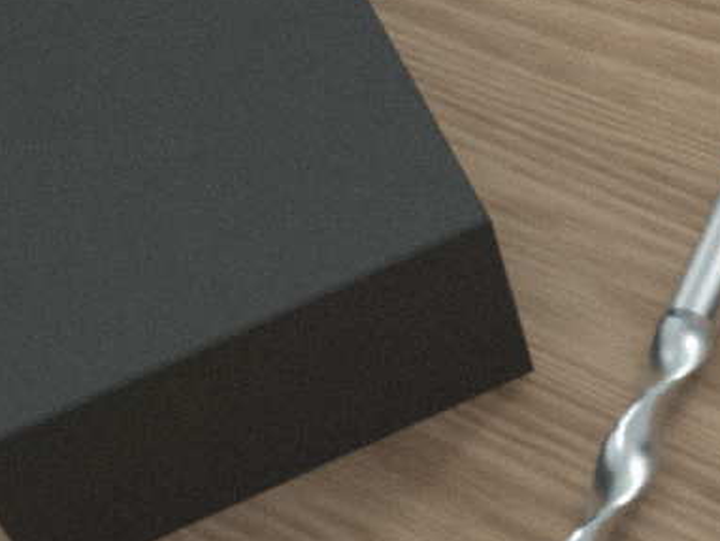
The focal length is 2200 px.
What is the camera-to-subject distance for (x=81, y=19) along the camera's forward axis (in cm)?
47.1

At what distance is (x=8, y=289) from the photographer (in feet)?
1.411

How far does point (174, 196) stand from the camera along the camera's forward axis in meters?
0.435

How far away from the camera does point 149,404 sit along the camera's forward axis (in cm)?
41.7

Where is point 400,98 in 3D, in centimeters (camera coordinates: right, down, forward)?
(0.8, -3.4, 43.7)

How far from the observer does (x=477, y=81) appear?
19.91 inches

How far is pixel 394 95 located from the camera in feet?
1.436

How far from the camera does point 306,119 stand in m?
0.439

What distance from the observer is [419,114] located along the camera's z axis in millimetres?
433

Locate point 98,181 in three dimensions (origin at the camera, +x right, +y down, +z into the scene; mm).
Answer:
(-52, -18, 442)

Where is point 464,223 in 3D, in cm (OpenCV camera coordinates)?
(2.0, -0.9, 41.4)

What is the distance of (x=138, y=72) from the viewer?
45.8 cm
